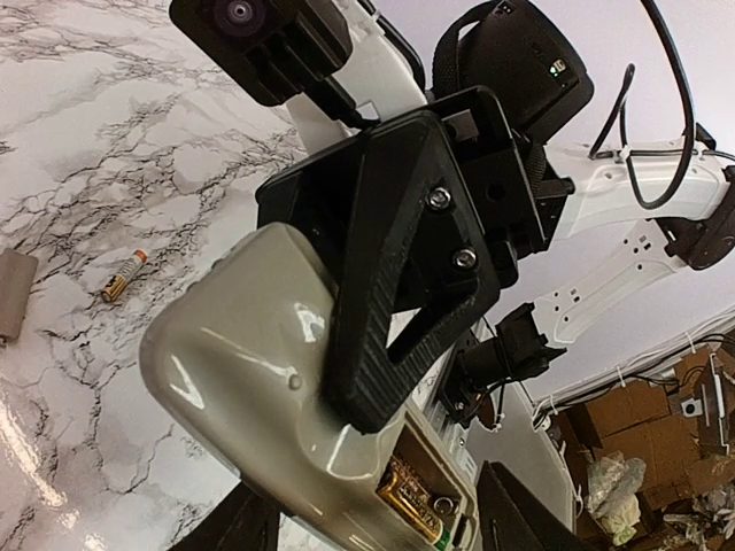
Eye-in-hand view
> Are my fingertips within 5 in of the battery at (121, 280)? Return a boolean.
False
